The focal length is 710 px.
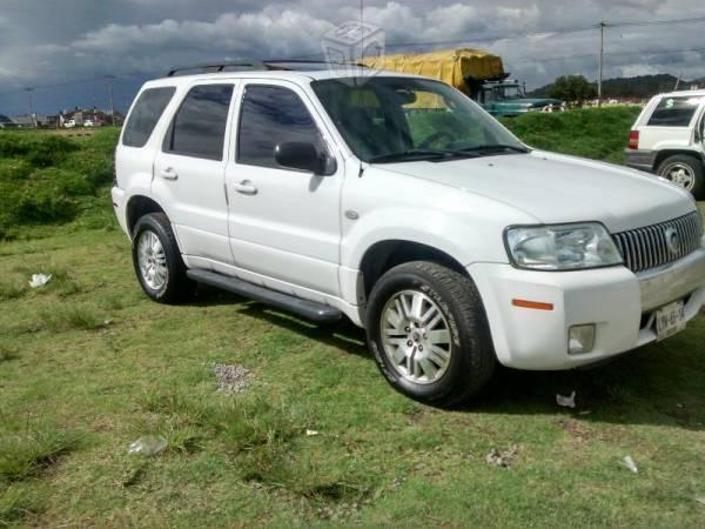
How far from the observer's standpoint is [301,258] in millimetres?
4594

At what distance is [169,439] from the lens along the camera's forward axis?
3607 mm

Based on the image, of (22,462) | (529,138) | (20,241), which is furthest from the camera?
(529,138)

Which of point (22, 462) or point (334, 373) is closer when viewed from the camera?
point (22, 462)

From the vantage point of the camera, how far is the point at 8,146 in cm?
1376

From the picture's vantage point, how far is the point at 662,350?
4.77 metres

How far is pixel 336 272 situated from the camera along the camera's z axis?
437 cm

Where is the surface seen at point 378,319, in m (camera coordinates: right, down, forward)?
(0.15, 0.32, 4.12)

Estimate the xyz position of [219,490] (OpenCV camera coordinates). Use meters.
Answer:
(-0.60, 1.02, 3.22)

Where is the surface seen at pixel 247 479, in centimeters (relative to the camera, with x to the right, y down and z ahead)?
(-49, 99, 329)

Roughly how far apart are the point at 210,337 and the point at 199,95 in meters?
1.91

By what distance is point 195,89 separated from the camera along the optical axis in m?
5.70

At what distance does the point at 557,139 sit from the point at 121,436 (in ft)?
56.3

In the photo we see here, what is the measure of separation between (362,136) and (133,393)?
2111 mm

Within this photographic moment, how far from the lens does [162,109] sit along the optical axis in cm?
602

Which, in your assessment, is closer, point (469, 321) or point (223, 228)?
point (469, 321)

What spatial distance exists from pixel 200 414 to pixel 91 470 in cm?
63

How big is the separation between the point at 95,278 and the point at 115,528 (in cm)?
506

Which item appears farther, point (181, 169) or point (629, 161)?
point (629, 161)

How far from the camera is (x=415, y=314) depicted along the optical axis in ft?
12.9

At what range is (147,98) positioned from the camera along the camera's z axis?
6328 mm

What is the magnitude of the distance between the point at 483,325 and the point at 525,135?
15.9 metres

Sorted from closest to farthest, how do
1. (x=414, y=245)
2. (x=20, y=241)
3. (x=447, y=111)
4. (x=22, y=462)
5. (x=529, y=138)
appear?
(x=22, y=462), (x=414, y=245), (x=447, y=111), (x=20, y=241), (x=529, y=138)
